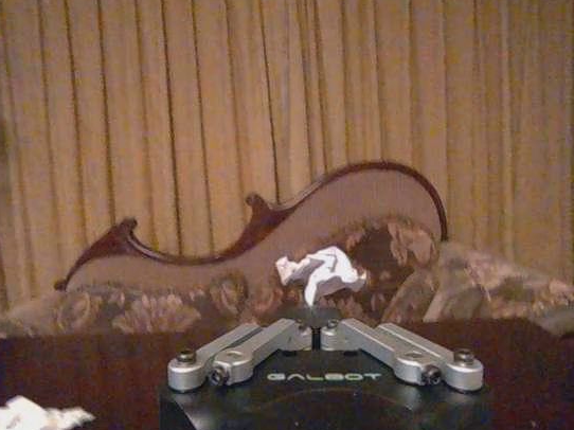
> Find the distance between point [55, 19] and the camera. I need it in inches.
88.5 inches.
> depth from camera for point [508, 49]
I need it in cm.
221.6 centimeters.
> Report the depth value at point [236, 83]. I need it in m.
2.249 meters.
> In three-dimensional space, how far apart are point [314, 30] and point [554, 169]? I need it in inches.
60.0 inches.
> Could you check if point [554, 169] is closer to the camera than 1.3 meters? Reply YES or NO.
NO.
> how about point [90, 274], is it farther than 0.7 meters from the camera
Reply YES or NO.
YES.
